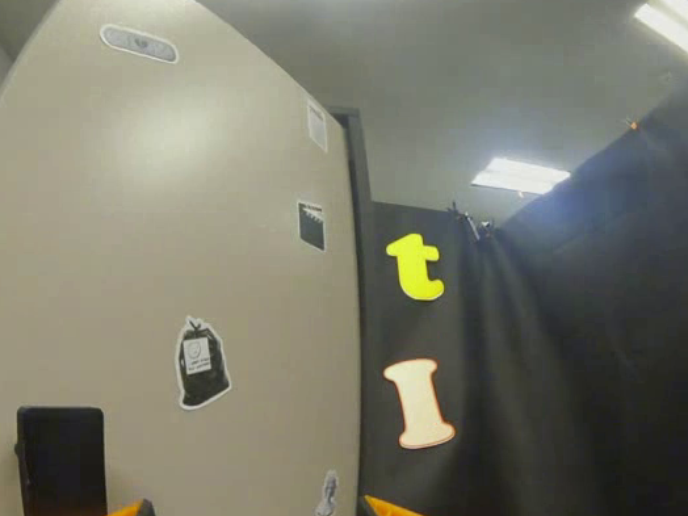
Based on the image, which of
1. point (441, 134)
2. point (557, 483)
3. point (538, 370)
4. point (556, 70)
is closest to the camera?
point (557, 483)

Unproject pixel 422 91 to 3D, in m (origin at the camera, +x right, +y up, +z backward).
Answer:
(0.529, 1.171, -2.399)

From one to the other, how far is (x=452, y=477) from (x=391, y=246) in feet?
2.791

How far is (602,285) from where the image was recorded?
2.968ft

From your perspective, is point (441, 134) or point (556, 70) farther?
point (441, 134)

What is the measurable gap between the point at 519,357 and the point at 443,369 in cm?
23.7

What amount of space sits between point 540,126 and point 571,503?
267.6 cm

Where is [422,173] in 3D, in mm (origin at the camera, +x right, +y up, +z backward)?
(661, 788, -3378)

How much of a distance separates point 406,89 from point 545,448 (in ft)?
7.405

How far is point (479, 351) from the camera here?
4.038ft

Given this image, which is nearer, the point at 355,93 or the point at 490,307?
the point at 490,307

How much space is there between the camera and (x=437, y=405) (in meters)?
1.111

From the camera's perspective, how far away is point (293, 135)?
353 mm

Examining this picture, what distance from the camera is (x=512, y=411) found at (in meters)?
1.039

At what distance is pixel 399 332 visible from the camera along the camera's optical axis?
123.8cm

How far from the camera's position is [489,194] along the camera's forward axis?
11.820 feet

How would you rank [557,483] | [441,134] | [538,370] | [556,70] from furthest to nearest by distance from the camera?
[441,134]
[556,70]
[538,370]
[557,483]

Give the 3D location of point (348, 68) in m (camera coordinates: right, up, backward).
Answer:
(0.087, 1.247, -2.225)

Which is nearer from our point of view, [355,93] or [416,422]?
[416,422]

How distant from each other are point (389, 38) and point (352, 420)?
2.244 meters

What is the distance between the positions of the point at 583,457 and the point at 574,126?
2.647m

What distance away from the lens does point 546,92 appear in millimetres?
2264

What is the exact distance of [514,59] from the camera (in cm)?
202.9
